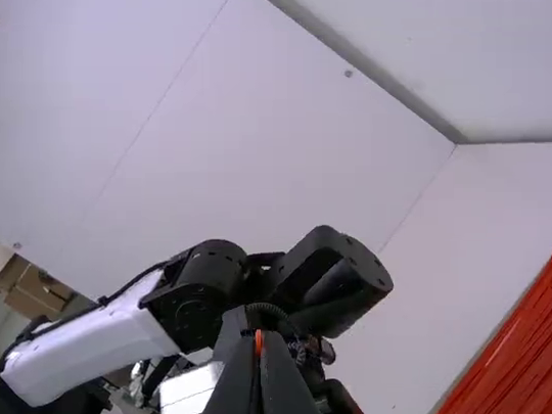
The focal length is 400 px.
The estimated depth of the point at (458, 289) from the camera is 0.649 m.
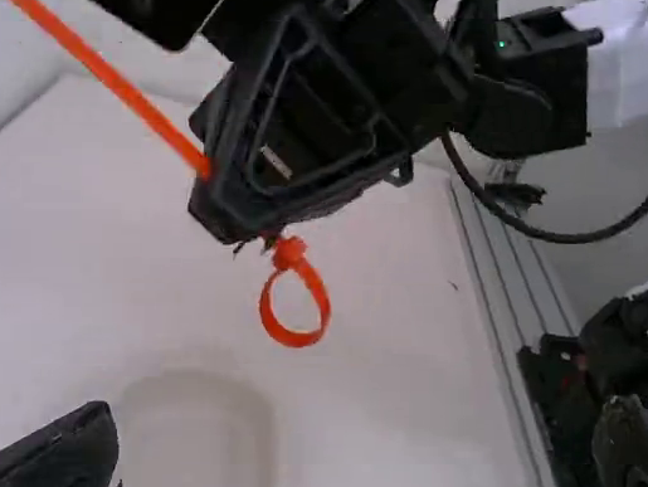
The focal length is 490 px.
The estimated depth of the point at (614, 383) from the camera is 0.387 m.
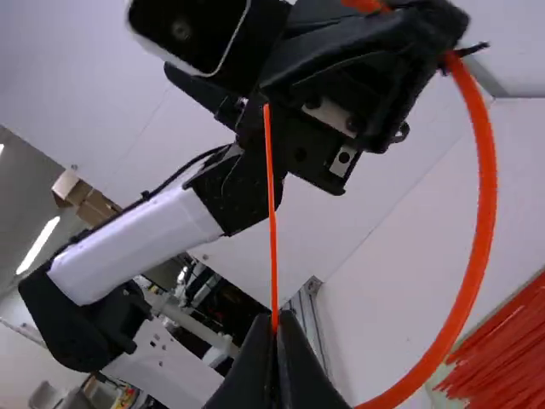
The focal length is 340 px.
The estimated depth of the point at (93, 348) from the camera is 0.334 m.
